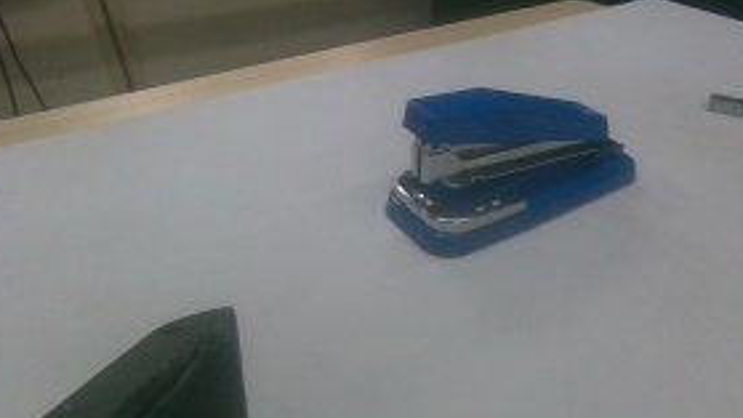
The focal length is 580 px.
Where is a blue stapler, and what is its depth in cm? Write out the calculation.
Location: (515, 153)
Opposite edges: (389, 198), (595, 112)
Span in pixels = sqrt((595 - 389)^2 + (198 - 112)^2) = 223 px
Physical span: about 11.3 cm
Depth = focal length * physical span / span in pixels = 580 * 11.3 / 223 = 29.4 cm
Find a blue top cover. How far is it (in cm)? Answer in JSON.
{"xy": [470, 115], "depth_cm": 24.4}
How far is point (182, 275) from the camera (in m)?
0.25
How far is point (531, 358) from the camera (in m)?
0.22
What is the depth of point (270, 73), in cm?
48.2
